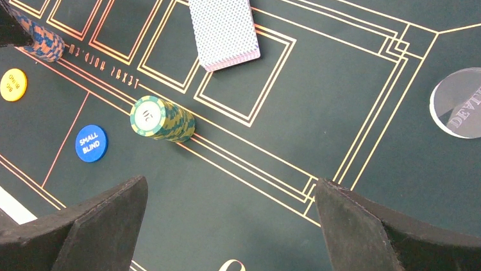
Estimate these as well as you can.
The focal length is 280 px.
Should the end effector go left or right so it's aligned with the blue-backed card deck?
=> left
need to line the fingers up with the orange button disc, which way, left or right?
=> left
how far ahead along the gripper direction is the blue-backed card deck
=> approx. 20.7 centimetres
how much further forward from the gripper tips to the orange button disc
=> approx. 25.8 centimetres
